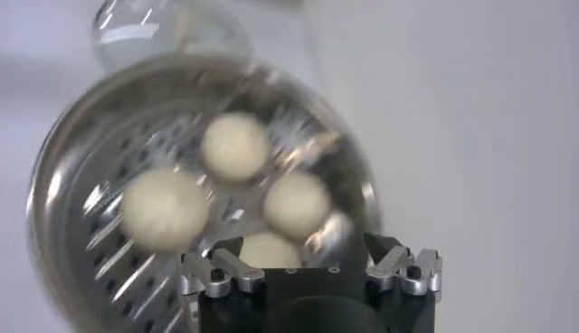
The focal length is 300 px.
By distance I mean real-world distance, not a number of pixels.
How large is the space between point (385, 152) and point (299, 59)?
0.323 m

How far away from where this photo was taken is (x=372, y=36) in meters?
0.582

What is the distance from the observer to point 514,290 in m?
0.358

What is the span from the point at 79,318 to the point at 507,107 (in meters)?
0.475

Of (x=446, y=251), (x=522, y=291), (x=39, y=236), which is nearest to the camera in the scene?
(x=39, y=236)

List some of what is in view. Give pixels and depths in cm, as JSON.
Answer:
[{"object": "steamer", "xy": [72, 171], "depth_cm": 25.7}]

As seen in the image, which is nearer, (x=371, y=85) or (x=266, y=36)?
(x=371, y=85)

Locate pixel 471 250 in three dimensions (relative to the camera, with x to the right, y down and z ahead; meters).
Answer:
(0.246, 0.107, 0.404)

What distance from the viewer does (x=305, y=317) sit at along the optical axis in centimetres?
12.9

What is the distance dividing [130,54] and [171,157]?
0.320 meters

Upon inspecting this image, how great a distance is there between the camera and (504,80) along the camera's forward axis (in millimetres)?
377

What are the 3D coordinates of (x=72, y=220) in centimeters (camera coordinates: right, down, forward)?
(-18.5, 4.1, 24.9)

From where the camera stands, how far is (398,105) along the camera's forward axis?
523mm

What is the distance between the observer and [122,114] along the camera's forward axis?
0.979 feet

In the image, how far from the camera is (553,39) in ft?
1.097

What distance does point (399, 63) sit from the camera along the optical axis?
1.720ft

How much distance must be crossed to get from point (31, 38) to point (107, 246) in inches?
16.49

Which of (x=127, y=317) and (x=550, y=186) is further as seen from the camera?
(x=550, y=186)
